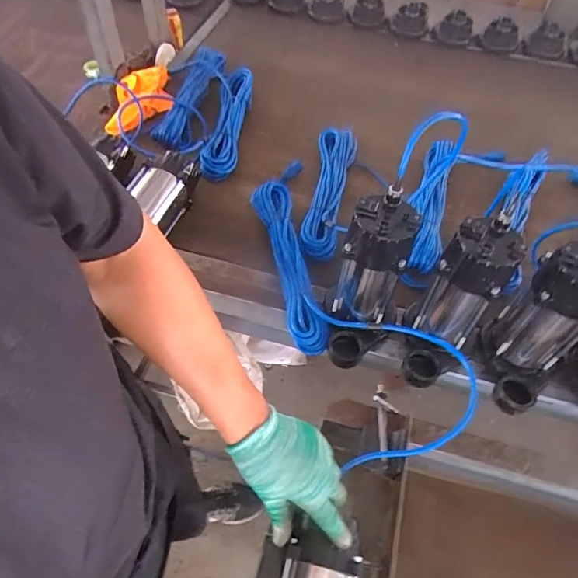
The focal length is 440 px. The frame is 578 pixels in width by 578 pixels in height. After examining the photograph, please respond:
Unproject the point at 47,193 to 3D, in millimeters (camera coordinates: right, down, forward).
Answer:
(-154, -61, 288)

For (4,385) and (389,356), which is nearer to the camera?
(4,385)

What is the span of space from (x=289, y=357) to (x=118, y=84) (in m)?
0.951

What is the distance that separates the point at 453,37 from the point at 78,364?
142.5 centimetres

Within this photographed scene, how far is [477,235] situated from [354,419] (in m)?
0.313

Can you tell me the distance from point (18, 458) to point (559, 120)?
1.285 meters

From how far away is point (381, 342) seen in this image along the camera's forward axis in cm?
73.0

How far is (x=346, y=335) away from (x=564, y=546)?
44.9cm

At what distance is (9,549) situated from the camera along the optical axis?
0.246 metres

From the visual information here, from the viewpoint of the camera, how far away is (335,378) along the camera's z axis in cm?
152.1

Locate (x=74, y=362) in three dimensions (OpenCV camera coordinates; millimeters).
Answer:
(-135, 47, 280)

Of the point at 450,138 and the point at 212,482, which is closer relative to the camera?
the point at 450,138

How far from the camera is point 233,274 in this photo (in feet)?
2.719

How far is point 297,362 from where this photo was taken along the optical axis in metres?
1.543

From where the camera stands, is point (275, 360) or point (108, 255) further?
point (275, 360)

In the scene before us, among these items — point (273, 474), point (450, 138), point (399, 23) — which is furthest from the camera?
point (399, 23)

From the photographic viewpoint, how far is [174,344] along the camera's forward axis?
0.438 metres

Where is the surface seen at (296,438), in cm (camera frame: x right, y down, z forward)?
(0.8, 16.8, 49.4)

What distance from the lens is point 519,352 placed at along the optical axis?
67.4 cm

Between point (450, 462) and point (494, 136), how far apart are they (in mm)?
883

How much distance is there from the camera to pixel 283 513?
48.5 cm

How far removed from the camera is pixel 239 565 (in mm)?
1163

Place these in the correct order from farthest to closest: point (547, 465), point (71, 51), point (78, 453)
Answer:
point (71, 51) > point (547, 465) > point (78, 453)
